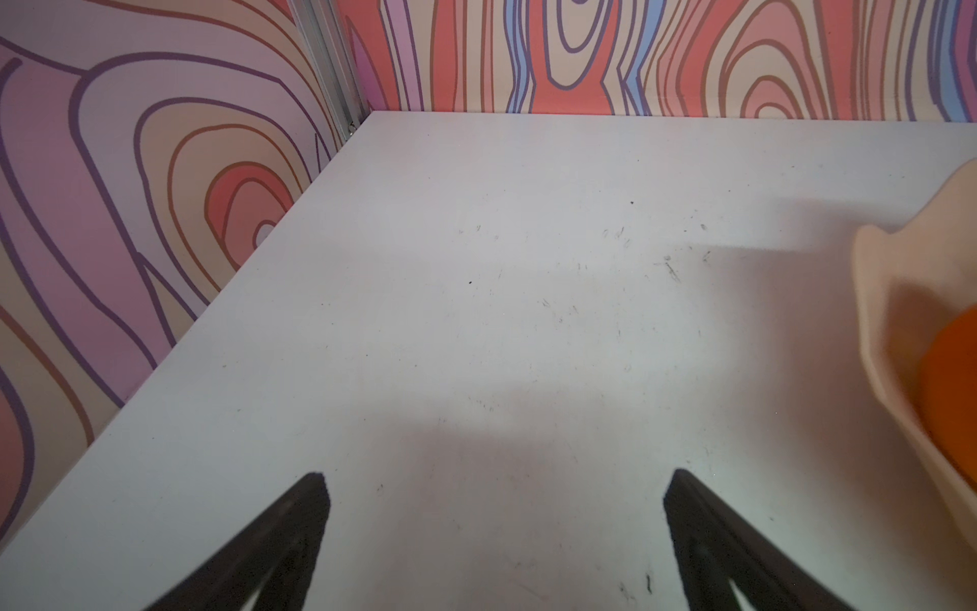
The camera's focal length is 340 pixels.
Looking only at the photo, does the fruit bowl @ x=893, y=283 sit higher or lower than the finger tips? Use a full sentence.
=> The fruit bowl @ x=893, y=283 is higher in the photo.
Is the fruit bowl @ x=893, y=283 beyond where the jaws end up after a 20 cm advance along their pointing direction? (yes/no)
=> no
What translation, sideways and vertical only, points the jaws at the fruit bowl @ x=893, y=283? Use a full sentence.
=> The planar move that aligns the end effector with the fruit bowl @ x=893, y=283 is 18.5 cm to the right and 2.5 cm up.
